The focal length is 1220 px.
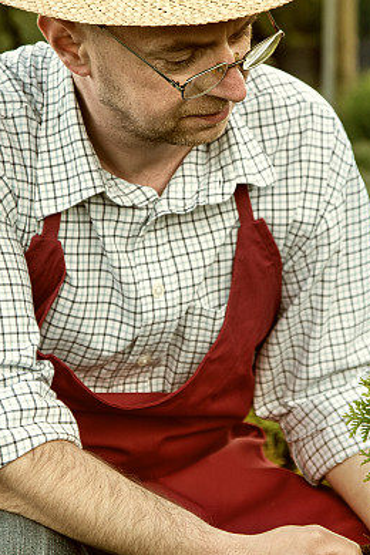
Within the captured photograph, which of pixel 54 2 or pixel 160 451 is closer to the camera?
pixel 54 2

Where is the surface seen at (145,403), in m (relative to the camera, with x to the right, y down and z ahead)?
(-0.08, 0.24, 2.37)

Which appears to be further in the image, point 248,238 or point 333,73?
point 333,73

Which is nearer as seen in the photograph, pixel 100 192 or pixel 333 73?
pixel 100 192

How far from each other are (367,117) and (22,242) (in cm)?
380

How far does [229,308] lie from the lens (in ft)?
7.67

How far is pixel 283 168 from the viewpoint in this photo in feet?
7.82

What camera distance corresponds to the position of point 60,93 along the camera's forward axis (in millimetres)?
2309

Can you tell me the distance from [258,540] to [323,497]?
52cm

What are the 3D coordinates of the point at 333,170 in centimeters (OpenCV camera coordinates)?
(29, -21, 241)

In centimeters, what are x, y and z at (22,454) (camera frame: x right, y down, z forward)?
(-26, 29, 198)

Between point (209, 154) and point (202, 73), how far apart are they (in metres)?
0.30

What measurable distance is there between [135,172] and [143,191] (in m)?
0.06

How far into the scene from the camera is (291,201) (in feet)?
7.78

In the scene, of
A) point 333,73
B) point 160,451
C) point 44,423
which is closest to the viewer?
point 44,423

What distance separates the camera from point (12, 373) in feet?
6.77

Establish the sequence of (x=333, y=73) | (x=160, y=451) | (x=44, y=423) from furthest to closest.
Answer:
1. (x=333, y=73)
2. (x=160, y=451)
3. (x=44, y=423)

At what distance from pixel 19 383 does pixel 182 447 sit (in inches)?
19.5

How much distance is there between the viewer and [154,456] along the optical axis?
7.89ft

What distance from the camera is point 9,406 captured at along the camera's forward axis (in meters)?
2.00

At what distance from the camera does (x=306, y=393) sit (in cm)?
245

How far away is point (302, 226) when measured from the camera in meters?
2.38

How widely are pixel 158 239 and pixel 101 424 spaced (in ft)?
1.23
